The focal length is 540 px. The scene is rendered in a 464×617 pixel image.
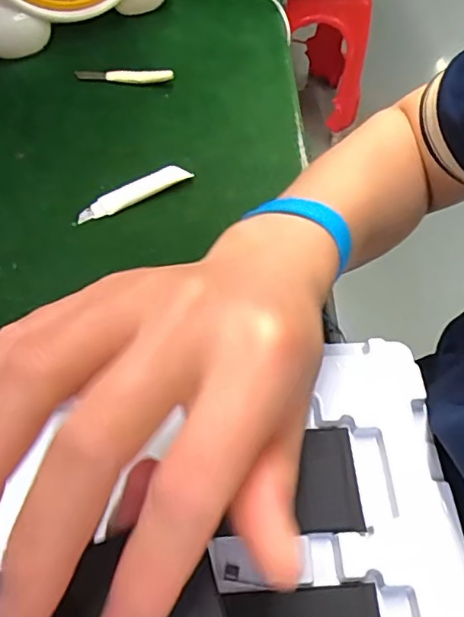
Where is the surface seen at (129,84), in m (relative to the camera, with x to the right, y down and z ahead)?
(-0.093, -0.204, 0.488)

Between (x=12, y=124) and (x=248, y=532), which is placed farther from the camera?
(x=12, y=124)

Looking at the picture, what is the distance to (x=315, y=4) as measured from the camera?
4.206ft

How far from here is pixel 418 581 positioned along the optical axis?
9.40 inches

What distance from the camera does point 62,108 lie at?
464mm

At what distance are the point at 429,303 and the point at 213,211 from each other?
0.19m

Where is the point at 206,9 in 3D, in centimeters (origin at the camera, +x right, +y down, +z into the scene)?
(-2.8, -31.9, 56.9)

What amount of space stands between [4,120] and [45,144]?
4.7 cm

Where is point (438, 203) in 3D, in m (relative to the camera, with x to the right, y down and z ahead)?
(0.151, -0.077, 0.393)

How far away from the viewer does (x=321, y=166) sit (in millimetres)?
326

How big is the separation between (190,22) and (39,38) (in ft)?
0.51

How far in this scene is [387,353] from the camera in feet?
0.99

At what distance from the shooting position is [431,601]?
0.773 ft

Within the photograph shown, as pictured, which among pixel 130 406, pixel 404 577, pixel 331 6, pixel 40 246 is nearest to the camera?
pixel 130 406

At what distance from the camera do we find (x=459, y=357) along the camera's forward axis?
14.13 inches

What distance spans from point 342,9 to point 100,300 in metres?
1.43

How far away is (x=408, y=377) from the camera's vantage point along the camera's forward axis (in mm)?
294

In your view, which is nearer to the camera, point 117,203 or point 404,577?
point 404,577

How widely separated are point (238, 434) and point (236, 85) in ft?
1.43

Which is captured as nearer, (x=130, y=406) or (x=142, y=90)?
(x=130, y=406)

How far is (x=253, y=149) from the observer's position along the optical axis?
17.85 inches

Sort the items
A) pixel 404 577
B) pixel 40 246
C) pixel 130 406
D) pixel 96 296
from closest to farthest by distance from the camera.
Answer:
pixel 130 406 → pixel 96 296 → pixel 404 577 → pixel 40 246

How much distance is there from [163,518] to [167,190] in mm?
316
